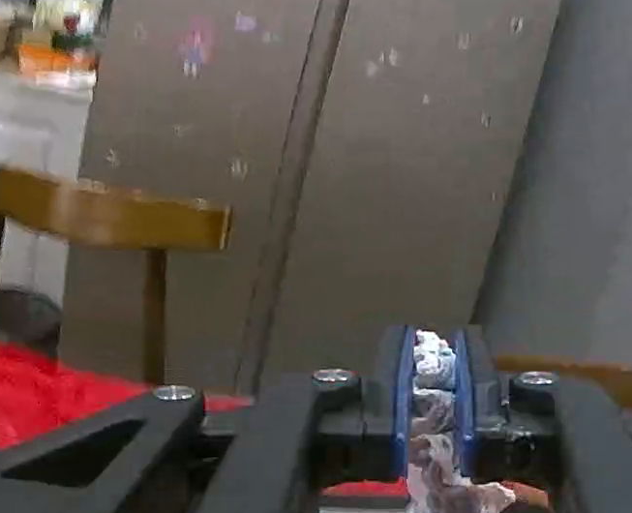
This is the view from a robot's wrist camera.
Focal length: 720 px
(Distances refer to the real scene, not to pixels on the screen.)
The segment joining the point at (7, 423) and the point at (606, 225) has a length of 119.4 centimetres.
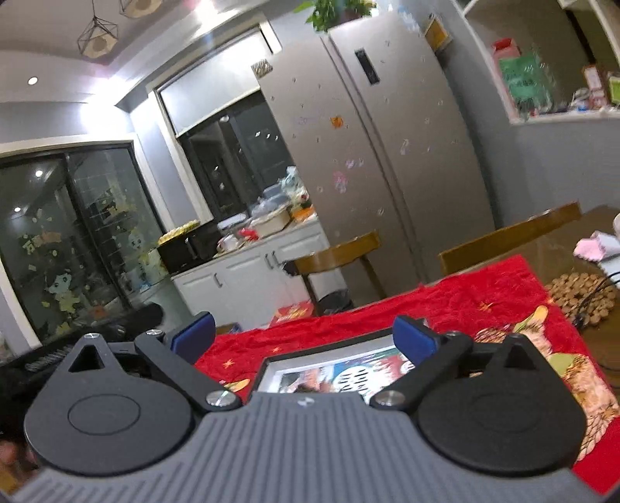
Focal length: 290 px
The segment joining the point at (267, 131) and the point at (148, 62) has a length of 125.4 centimetres.
